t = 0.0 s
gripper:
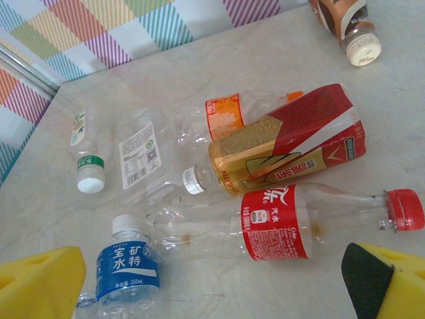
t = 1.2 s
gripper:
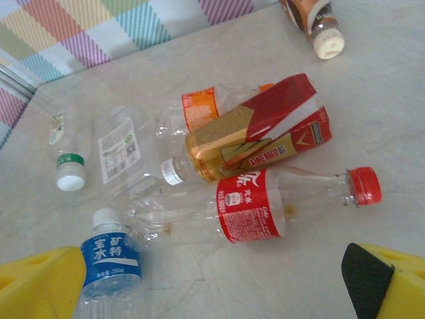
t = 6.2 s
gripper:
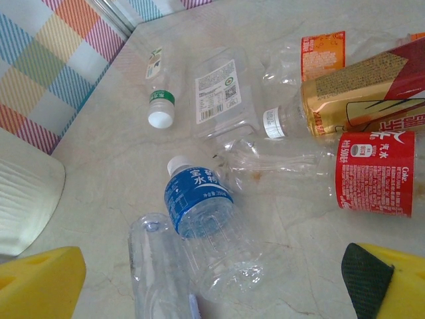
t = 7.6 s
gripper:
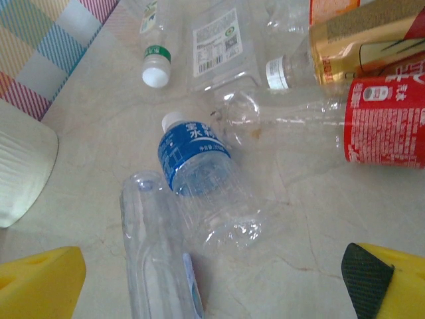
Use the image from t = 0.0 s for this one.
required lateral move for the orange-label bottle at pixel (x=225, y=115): Right
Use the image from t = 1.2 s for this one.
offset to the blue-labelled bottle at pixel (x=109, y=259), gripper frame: Left: 10.1 cm, down: 13.0 cm, forward: 12.0 cm
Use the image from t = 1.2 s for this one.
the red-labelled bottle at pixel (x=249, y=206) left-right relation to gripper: Right
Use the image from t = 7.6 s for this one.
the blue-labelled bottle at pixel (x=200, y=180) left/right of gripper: Left
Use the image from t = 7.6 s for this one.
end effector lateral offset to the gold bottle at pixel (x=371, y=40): Right: 11.4 cm
